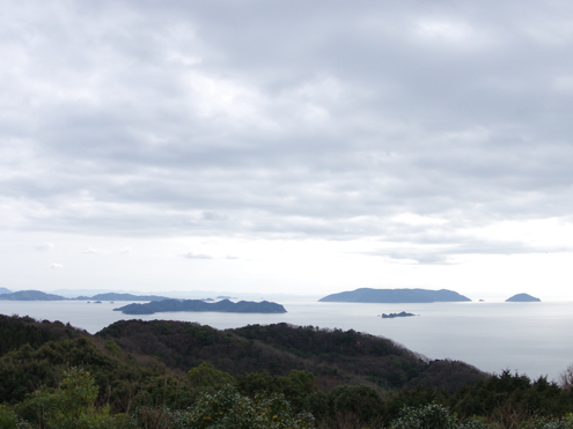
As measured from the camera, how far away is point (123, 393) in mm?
31043

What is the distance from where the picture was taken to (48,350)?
42.2 meters

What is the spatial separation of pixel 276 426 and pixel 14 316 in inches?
2561

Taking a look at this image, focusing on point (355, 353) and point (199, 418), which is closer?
point (199, 418)

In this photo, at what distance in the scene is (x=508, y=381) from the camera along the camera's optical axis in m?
30.6

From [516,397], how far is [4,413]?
1991cm

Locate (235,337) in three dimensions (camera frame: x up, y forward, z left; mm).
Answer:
(-13026, 74946, 5302)

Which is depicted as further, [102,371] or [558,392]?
[102,371]

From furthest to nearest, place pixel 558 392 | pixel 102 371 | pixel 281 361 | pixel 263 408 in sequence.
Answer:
pixel 281 361
pixel 102 371
pixel 558 392
pixel 263 408

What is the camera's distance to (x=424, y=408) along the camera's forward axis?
12.3 m

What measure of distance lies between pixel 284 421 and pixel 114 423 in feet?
11.9

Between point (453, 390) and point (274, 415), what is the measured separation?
4625cm

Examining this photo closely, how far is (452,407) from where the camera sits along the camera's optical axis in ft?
96.4

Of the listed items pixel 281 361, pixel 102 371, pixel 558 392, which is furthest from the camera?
pixel 281 361

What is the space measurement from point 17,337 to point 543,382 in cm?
4092

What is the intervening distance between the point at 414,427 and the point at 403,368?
58889 mm

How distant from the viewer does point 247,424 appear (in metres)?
11.5

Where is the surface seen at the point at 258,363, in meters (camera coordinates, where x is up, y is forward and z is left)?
(-13.87, 65.47, 2.52)

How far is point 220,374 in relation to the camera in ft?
127

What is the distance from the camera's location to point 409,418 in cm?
1224

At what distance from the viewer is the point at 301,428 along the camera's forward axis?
1232 cm

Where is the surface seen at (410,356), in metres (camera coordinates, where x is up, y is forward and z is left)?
(-15.24, 74.77, -13.21)

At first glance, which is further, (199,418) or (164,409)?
(164,409)
